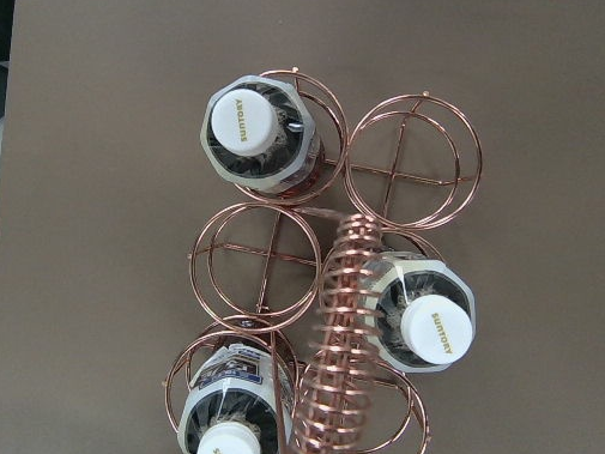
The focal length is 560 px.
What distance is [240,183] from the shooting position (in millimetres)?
293

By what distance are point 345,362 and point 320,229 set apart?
0.650 ft

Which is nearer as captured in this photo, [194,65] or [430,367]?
[430,367]

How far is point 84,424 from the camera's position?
1.576 feet

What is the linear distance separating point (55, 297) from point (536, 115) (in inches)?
17.15

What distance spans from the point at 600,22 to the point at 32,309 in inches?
21.15

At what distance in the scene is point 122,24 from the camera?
47.3 centimetres

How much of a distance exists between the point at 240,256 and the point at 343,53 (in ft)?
0.633

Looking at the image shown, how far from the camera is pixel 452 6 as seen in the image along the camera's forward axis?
1.530 feet

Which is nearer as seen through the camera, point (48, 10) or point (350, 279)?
point (350, 279)

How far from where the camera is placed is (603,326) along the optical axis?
0.467 metres

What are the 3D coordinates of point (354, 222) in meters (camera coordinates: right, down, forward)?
(0.028, -0.003, 0.304)

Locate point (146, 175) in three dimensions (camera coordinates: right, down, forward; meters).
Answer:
(-0.134, -0.044, 0.475)

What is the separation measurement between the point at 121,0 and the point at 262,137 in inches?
11.90

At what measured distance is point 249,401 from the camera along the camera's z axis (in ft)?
0.969

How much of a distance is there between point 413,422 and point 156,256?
0.848 ft

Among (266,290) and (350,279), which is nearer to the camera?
(350,279)

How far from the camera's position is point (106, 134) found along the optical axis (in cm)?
47.5

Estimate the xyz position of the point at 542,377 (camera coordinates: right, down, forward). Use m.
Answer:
(0.198, 0.125, 0.469)

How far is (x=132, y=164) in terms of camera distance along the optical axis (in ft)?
1.559

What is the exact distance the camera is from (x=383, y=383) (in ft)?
1.534
